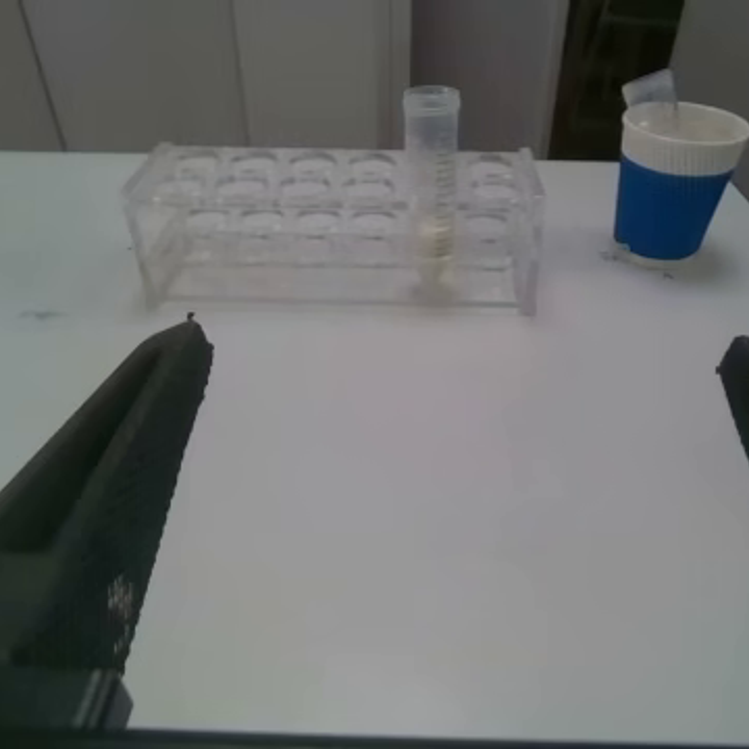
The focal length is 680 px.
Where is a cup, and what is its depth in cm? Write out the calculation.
Location: (685, 138)
Edges: (676, 262), (688, 103)
Apparent span = sqrt((688 - 676)^2 + (262 - 103)^2) = 159 px
Physical span ≈ 10.2 cm
Distance from the camera = focal length * physical span / apparent span = 680 * 10.2 / 159 = 43.6 cm
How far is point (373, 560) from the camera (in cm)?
27.7
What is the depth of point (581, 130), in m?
2.61
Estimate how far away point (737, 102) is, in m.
1.45
